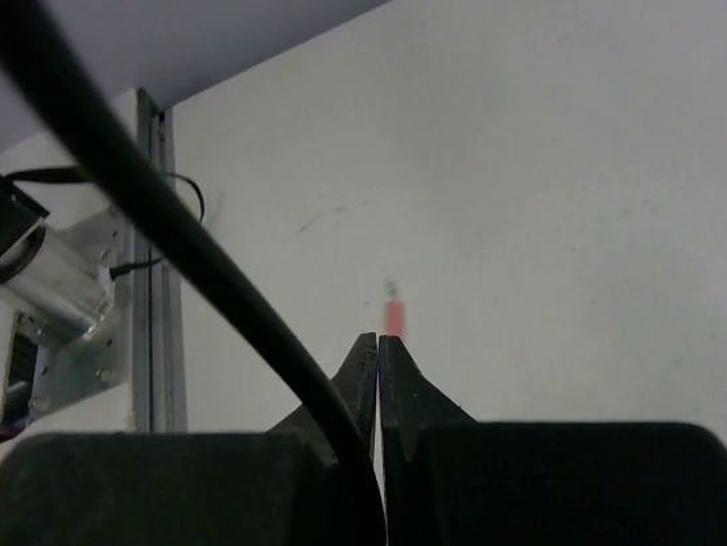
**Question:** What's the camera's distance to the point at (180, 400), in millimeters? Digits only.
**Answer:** 372

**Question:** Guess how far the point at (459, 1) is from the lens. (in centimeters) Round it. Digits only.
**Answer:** 52

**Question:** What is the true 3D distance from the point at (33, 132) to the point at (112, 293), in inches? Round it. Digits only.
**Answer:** 14

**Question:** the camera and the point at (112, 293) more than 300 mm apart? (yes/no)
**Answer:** Yes.

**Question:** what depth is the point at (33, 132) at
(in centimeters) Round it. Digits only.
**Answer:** 65

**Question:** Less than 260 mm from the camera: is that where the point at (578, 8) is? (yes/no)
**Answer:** No.

